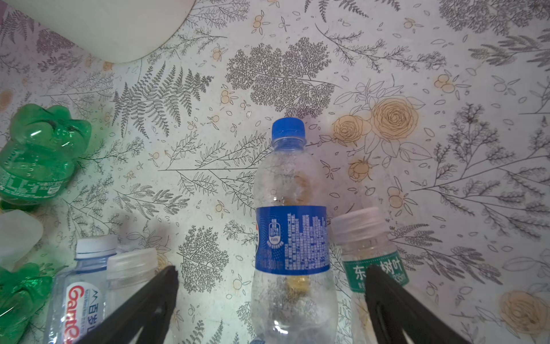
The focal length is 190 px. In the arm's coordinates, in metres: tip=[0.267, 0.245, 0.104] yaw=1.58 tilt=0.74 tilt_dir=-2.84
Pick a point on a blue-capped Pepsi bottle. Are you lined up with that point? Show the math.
Blue-capped Pepsi bottle: at (295, 302)
Where the gripper would land if lowered vertically: (282, 262)
Gap right in the picture ≈ 0.006 m
Gap up in the picture ≈ -0.025 m
Picture right, in the arm's axes = (cos(yaw), sin(yaw)) = (cos(1.58), sin(1.58)) = (-0.009, 1.000)
Picture up, in the arm's axes = (-sin(yaw), cos(yaw)) = (-1.000, -0.009)
Move = gap right × picture right + gap up × picture up = 0.006 × (-0.009, 1.000) + (-0.025) × (-1.000, -0.009) = (0.025, 0.006) m
Target = tip + move = (0.267, 0.245) + (0.025, 0.006) = (0.292, 0.251) m
Distance to move = √(0.025² + 0.006²) = 0.026 m
Lined up (within 0.02 m)? 0.026 ≥ 0.02, so no
